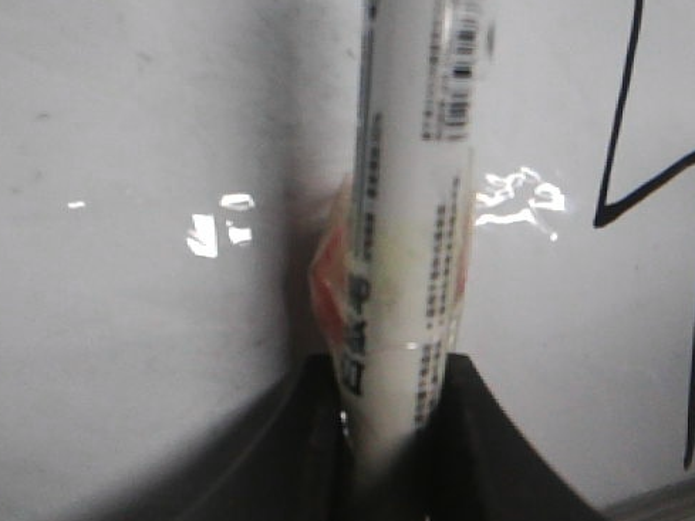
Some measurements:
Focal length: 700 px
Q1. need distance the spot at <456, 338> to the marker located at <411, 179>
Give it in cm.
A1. 6.1 cm.

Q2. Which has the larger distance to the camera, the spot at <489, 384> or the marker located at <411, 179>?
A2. The spot at <489, 384>.

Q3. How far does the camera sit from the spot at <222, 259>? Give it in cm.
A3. 12.0 cm.

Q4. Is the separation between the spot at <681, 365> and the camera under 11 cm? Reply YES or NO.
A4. NO.

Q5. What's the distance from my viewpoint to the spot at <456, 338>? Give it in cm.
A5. 14.2 cm.

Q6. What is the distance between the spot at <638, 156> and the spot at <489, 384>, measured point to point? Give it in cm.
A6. 6.1 cm.

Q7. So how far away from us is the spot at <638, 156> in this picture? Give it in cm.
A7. 15.5 cm.

